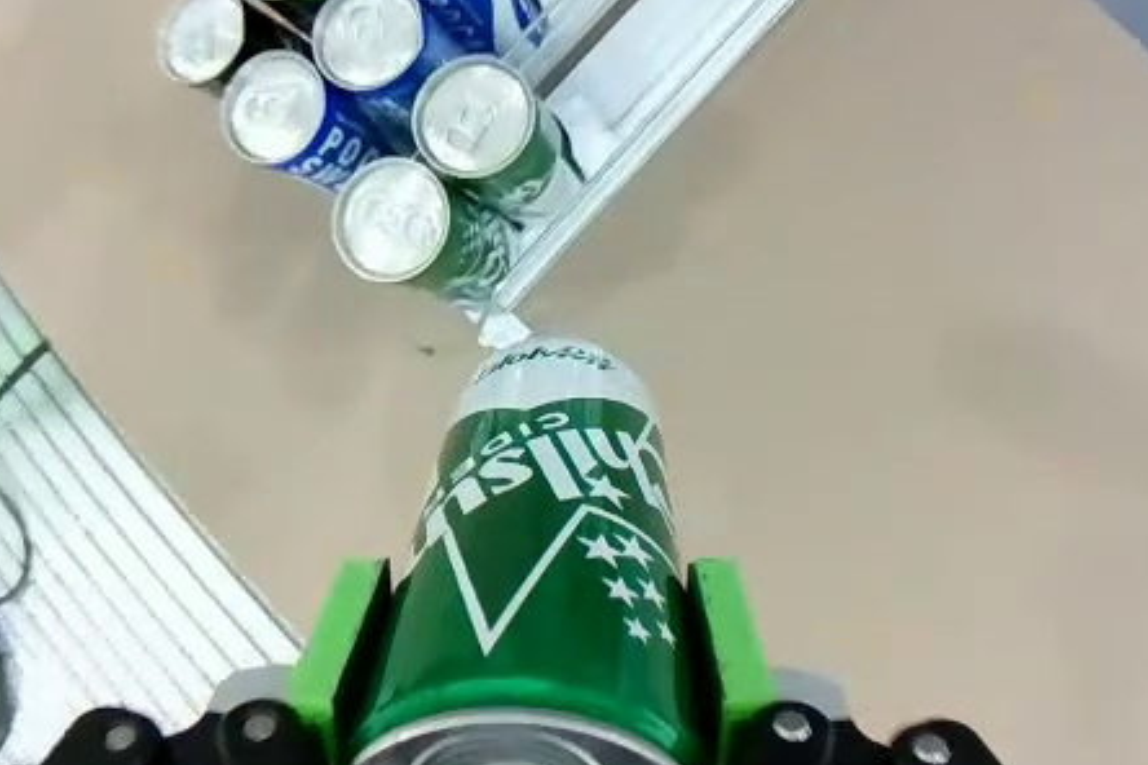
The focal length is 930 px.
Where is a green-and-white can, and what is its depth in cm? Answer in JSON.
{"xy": [482, 127], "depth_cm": 37.0}
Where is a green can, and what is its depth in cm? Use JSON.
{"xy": [402, 226], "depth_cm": 37.9}
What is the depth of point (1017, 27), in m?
0.45
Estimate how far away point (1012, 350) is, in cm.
44.5
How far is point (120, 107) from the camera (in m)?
0.58
